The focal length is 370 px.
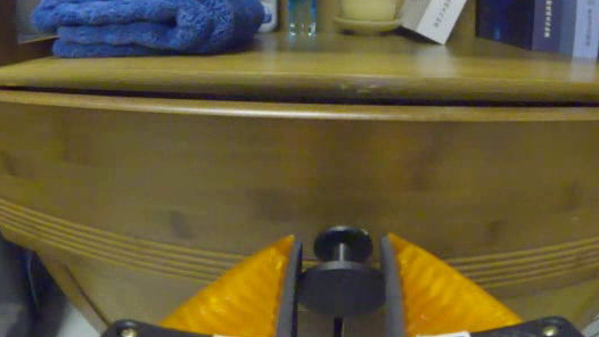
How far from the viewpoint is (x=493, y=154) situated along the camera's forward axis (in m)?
0.160

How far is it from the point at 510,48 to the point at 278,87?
0.903ft

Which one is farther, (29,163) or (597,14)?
(597,14)

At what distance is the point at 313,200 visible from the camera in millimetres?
178

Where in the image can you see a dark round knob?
[343, 271]

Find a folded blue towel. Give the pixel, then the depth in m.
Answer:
(141, 18), 0.225 m

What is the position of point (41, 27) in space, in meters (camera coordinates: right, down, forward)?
(-0.218, -0.116, 0.232)

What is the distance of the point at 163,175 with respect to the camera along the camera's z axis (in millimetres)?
182

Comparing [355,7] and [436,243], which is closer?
[436,243]

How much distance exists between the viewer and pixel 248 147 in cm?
17.0

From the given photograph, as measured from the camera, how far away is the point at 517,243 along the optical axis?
0.182m

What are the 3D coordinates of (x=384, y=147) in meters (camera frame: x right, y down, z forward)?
(0.038, -0.010, 0.164)

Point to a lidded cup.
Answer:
(368, 3)

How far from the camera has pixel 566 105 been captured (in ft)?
0.556

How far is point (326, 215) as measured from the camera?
0.593 ft

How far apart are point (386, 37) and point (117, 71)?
0.310 metres

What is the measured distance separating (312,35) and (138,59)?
0.821ft

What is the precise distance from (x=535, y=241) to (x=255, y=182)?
16.0cm

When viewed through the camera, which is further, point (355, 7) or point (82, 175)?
point (355, 7)

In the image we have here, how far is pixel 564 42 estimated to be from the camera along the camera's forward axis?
0.282 meters
